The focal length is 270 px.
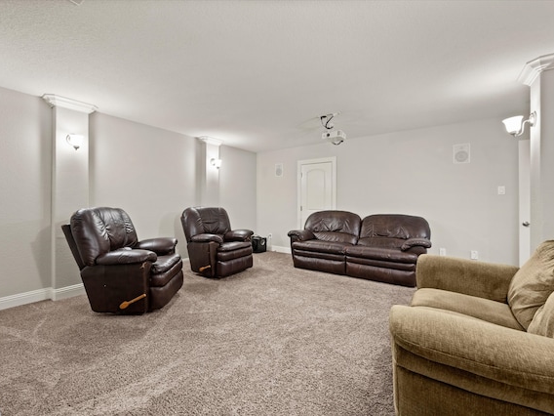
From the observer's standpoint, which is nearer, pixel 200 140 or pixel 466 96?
pixel 466 96

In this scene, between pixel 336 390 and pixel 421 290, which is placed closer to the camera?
pixel 336 390

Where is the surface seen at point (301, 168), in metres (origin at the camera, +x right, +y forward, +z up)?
(0.56, 6.05, 0.90)

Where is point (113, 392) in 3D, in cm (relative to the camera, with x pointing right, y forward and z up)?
(-97, 155, -109)

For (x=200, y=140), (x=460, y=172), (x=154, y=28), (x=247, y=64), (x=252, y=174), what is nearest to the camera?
(x=154, y=28)

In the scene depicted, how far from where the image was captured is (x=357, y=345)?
6.89ft

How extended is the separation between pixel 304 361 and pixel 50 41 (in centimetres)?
314

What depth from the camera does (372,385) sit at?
1628 mm

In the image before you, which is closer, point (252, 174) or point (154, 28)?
point (154, 28)

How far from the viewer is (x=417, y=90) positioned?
3098 millimetres

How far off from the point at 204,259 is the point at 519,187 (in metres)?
4.65

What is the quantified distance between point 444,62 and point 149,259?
3.41m

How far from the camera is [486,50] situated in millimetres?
2308

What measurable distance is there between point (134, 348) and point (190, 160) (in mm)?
3728

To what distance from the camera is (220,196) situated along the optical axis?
5.75m

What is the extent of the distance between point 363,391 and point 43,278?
3722 millimetres

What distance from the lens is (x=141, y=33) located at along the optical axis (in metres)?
2.01

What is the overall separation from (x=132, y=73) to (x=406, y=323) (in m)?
3.08

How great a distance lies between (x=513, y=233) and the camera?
398 centimetres

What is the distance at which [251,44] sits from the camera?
217 centimetres

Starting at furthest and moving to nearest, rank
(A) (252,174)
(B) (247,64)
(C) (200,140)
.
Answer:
(A) (252,174) > (C) (200,140) > (B) (247,64)

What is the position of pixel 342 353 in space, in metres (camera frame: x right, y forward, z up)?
(0.49, 1.99, -1.08)

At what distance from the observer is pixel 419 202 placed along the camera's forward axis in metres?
4.69
